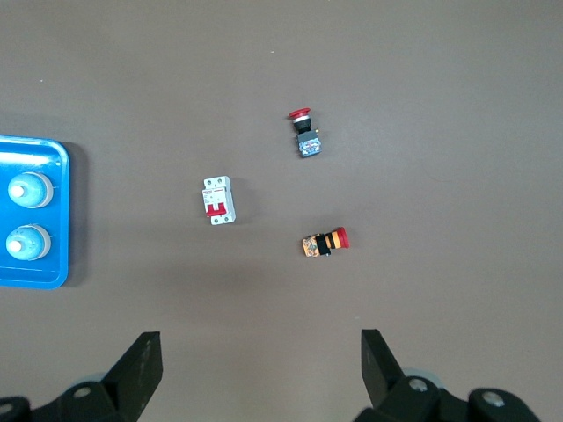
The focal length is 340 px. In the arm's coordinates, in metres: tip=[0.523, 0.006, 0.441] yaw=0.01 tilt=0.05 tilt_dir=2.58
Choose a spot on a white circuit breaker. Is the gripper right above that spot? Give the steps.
White circuit breaker: pixel (217, 197)
Going straight down, the gripper lands at: (284, 222)
Error right in the picture ≈ -0.103 m
Error up in the picture ≈ 0.051 m
Picture right, in the arm's axes = (cos(yaw), sin(yaw)) = (cos(0.01), sin(0.01)) = (1.000, 0.010)
Picture up, in the arm's axes = (-sin(yaw), cos(yaw)) = (-0.010, 1.000)
Move = error right * picture right + error up * picture up = -0.103 * (1.000, 0.010) + 0.051 * (-0.010, 1.000) = (-0.104, 0.050) m
Goal = tip + move = (0.523, 0.006) + (-0.104, 0.050) = (0.419, 0.056) m
Length of the move = sqrt((-0.104)^2 + 0.050^2) = 0.115 m
Lined up (within 0.02 m)? 0.115 >= 0.02, so no
